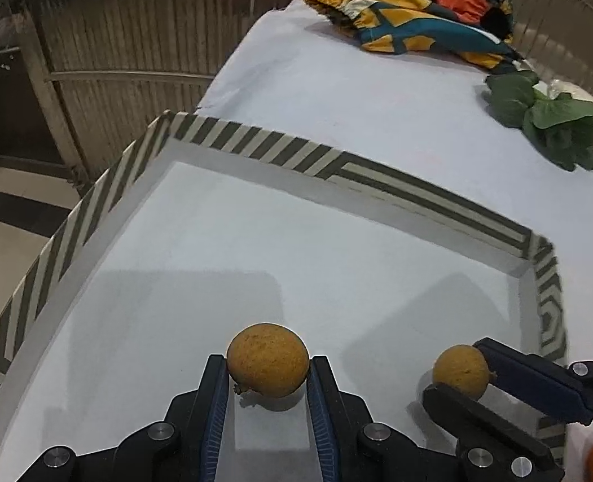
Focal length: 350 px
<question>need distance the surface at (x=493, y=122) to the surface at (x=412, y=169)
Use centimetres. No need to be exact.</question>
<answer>It comes to 15 centimetres.</answer>
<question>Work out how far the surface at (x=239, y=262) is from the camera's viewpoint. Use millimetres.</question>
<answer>161 millimetres from the camera.</answer>
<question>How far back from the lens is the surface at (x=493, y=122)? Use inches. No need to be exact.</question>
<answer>The camera is 12 inches from the surface at (x=493, y=122).</answer>
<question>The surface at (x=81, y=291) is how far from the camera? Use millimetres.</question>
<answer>138 millimetres from the camera.</answer>
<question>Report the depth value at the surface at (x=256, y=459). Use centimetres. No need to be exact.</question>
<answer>It's roughly 11 centimetres from the lens.</answer>
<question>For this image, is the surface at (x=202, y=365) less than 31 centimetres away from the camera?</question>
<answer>Yep.</answer>
